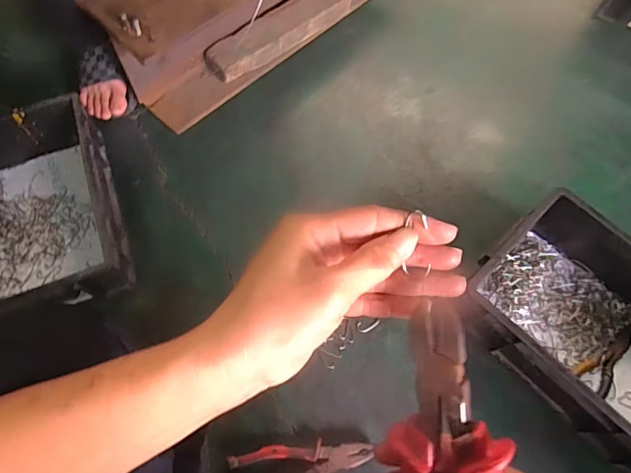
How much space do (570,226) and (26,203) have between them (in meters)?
0.949

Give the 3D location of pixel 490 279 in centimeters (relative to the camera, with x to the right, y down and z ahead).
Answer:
(28.1, 6.7, 73.4)

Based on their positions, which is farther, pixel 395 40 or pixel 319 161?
pixel 395 40

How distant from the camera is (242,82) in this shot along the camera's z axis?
2.871ft

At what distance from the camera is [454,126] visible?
0.875 metres

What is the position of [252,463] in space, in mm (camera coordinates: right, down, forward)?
(-87, 305, 606)

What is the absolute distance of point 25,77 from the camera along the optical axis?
2.862 feet

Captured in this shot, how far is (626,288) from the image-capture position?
747mm

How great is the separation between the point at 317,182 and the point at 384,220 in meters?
0.560

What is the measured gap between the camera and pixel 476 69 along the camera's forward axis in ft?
3.093

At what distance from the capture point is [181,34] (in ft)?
2.183

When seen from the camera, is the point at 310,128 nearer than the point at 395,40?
Yes

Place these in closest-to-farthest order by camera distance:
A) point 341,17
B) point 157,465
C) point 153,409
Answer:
point 153,409, point 157,465, point 341,17

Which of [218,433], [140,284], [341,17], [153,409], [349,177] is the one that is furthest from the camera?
[341,17]

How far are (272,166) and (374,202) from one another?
7.84 inches

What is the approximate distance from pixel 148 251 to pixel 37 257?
0.617 feet

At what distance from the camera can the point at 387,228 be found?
0.749 feet

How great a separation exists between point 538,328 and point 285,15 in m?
0.724

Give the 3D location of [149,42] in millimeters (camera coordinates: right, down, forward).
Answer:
(-263, -307, 648)

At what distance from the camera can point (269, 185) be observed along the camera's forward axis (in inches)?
29.59

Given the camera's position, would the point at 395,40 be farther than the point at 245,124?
Yes

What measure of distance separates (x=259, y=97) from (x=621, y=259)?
69.9cm

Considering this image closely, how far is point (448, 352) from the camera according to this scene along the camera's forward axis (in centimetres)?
21.8
